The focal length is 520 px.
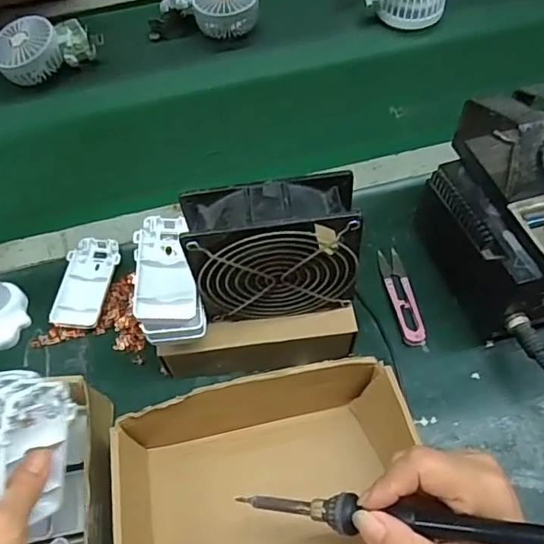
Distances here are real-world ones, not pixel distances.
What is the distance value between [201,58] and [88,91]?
0.170 metres

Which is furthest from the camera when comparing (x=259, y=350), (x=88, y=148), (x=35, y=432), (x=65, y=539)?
(x=88, y=148)

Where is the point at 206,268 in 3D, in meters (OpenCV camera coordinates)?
(-0.046, -0.002, 0.363)

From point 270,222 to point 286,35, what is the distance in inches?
21.18

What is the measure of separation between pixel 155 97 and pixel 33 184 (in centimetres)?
21.1

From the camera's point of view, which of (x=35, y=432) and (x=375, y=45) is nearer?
(x=35, y=432)

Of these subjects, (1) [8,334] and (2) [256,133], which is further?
(2) [256,133]

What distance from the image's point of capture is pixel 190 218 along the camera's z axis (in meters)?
0.370

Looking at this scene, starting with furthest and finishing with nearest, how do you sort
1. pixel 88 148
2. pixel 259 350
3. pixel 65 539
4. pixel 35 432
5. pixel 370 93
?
1. pixel 370 93
2. pixel 88 148
3. pixel 259 350
4. pixel 65 539
5. pixel 35 432

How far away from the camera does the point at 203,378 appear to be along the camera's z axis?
456 millimetres

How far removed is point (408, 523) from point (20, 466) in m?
0.236

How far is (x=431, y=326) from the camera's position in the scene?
18.70 inches

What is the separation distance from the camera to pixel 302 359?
45.9 cm

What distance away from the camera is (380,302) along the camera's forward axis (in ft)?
1.619

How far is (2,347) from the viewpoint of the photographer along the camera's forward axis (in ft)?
1.568

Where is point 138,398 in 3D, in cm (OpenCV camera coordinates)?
(-12.2, 11.6, 46.9)

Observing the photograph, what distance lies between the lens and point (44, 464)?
1.078 feet

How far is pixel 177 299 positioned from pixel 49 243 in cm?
22.4

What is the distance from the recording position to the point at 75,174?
2.272 ft

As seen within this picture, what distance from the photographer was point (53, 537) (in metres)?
0.365

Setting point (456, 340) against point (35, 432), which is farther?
point (456, 340)

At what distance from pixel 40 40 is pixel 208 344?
496 mm

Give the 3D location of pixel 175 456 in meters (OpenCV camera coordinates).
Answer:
(-0.077, 0.148, 0.411)
